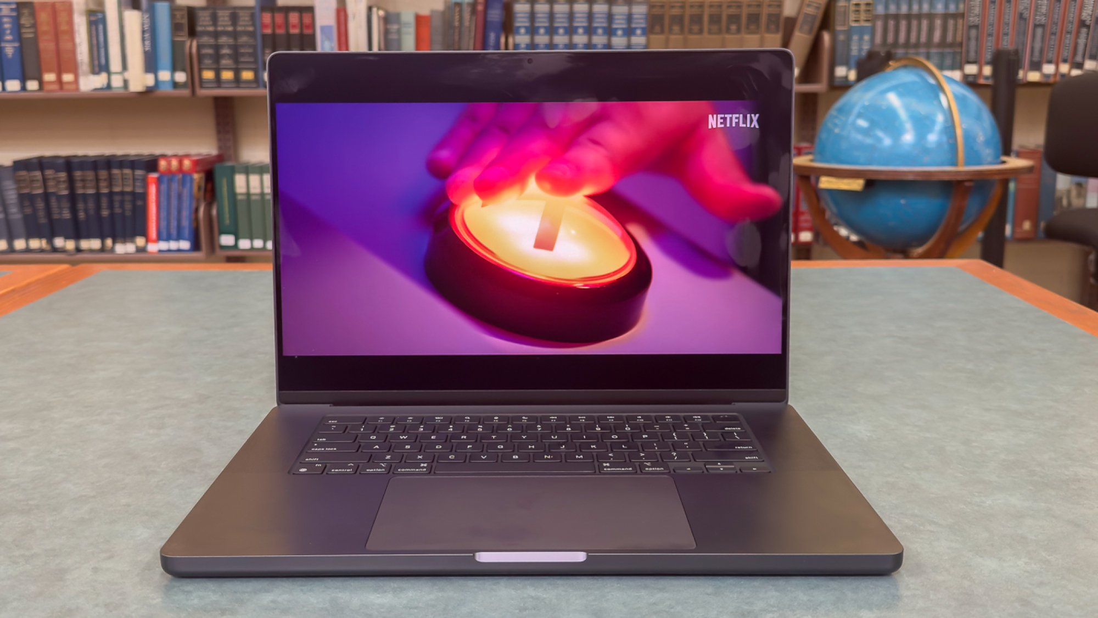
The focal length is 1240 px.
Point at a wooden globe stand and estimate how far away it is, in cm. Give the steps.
Location: (955, 174)
Endpoints: (808, 202), (1032, 167)
Size in pixels = sqrt((1032 - 808)^2 + (202 - 167)^2) = 227 px
Real size ≈ 41.0 cm
Distance = focal length * real size / size in pixels = 1240 * 41.0 / 227 = 224.0 cm
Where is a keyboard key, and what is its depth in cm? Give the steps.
Location: (515, 468)
Endpoints: (435, 468), (594, 467)
Size in pixels = sqrt((594 - 435)^2 + (468 - 467)^2) = 159 px
Real size ≈ 9.8 cm
Distance = focal length * real size / size in pixels = 1240 * 9.8 / 159 = 76.4 cm
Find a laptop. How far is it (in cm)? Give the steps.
Location: (529, 330)
Endpoints: (276, 324), (787, 335)
Size in pixels = sqrt((787 - 276)^2 + (335 - 324)^2) = 511 px
Real size ≈ 36.5 cm
Distance = focal length * real size / size in pixels = 1240 * 36.5 / 511 = 88.6 cm
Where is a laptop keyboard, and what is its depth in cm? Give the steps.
Location: (533, 444)
Endpoints: (306, 444), (754, 444)
Size in pixels = 754 - 306 = 448 px
Real size ≈ 28.7 cm
Distance = focal length * real size / size in pixels = 1240 * 28.7 / 448 = 79.4 cm
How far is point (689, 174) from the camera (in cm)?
88.4
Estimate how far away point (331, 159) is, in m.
0.887
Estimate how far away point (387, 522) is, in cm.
69.6
